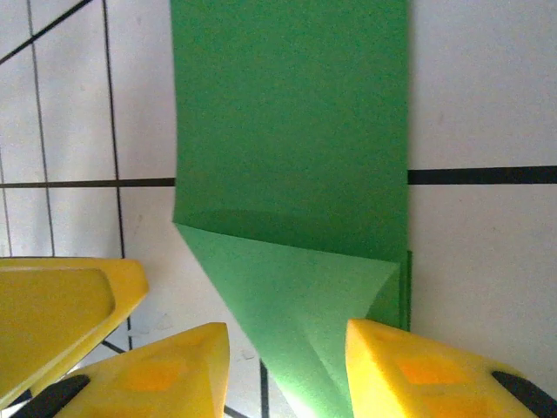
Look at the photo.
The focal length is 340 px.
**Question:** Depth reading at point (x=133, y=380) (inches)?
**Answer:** 2.7 in

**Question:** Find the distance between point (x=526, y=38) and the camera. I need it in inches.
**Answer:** 3.0 in

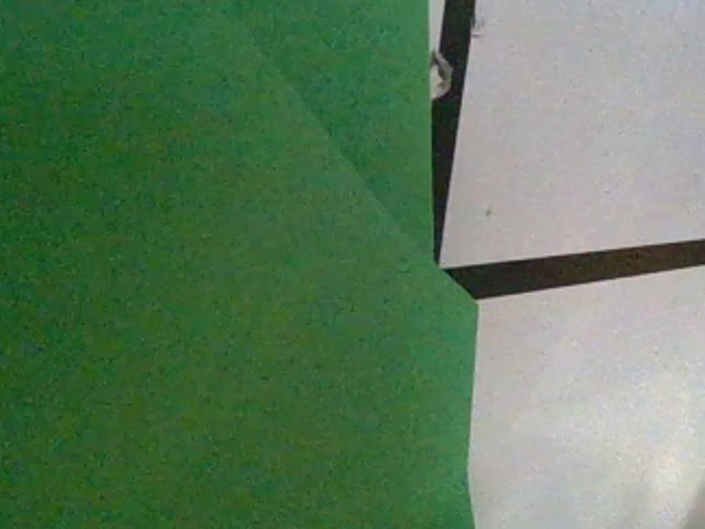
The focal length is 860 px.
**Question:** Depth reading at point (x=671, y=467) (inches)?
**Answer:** 5.2 in

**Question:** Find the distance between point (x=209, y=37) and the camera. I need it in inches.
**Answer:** 2.5 in

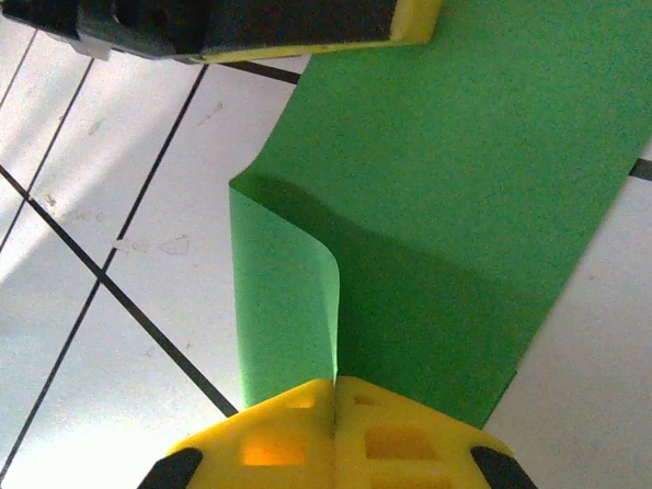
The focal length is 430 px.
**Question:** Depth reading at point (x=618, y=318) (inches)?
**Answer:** 3.2 in

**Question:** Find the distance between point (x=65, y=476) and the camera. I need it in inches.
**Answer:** 6.2 in

